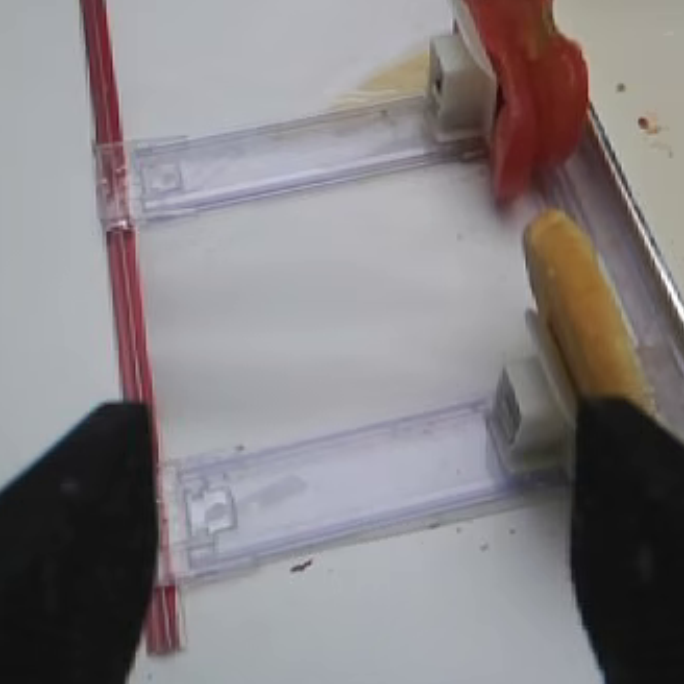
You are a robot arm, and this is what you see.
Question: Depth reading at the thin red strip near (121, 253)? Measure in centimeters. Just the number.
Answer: 38.5

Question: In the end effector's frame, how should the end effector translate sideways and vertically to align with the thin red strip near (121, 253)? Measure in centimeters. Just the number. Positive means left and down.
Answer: (+8.8, +7.7)

